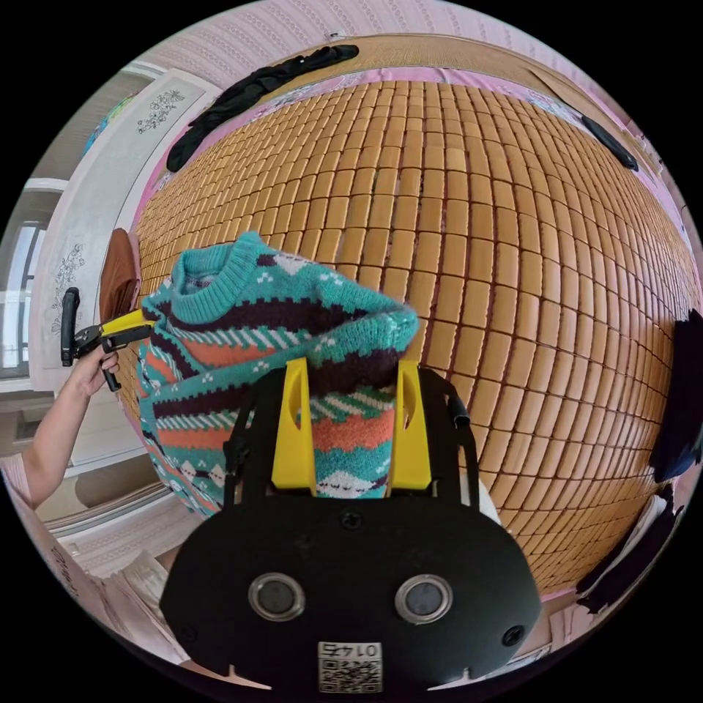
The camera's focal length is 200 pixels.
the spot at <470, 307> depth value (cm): 14.8
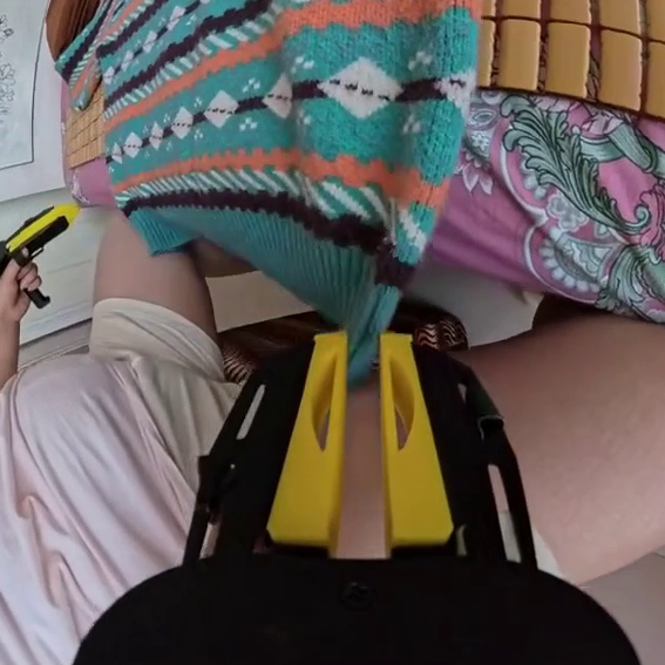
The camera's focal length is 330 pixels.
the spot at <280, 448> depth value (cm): 7.7
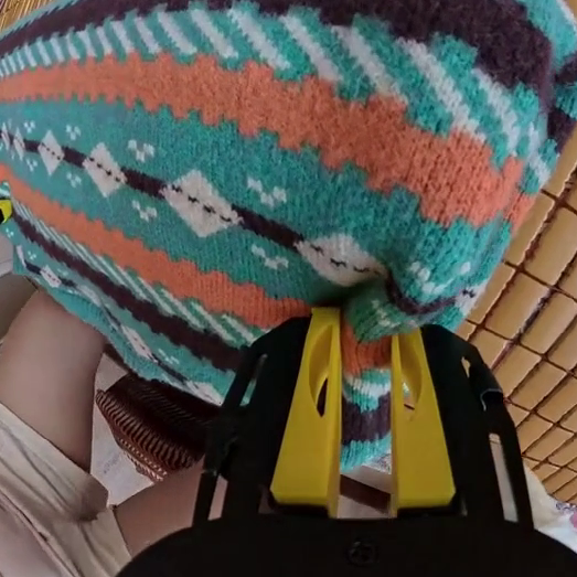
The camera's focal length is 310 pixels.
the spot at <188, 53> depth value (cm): 10.0
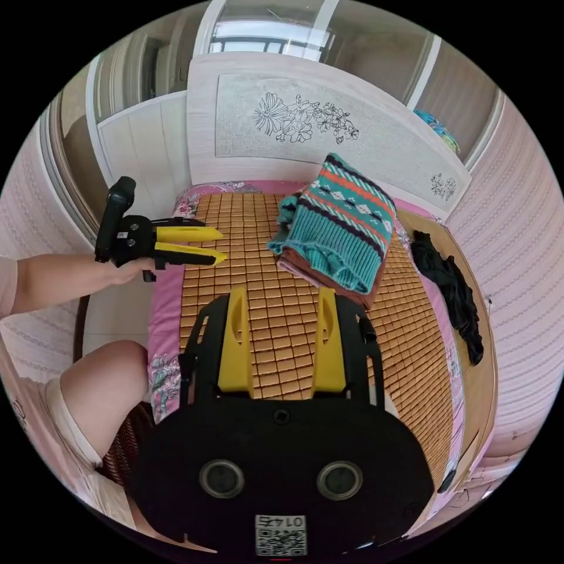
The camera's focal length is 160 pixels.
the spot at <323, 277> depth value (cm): 37.6
